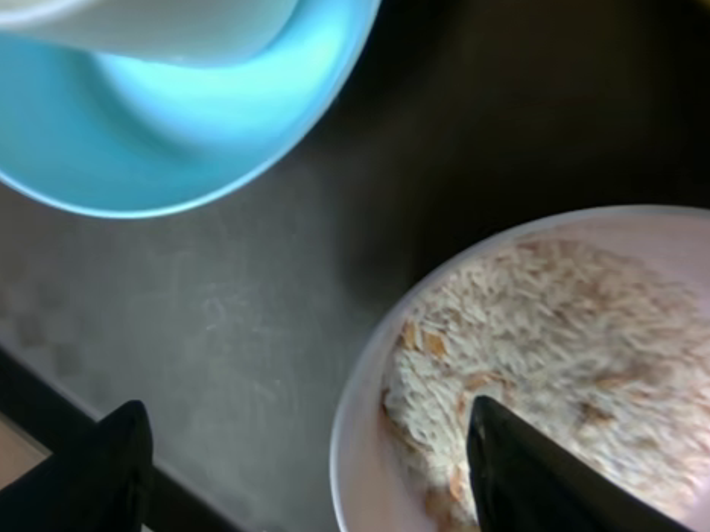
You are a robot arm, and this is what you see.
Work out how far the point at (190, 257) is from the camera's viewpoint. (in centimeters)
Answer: 15.9 cm or so.
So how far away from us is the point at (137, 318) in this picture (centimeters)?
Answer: 16.5 cm.
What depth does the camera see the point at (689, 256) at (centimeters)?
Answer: Its depth is about 13.7 cm.
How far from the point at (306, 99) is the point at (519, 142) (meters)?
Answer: Just about 0.062 m.
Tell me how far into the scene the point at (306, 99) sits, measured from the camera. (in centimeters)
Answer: It's roughly 13.8 cm from the lens.
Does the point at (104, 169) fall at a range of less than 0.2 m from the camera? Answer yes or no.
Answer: yes
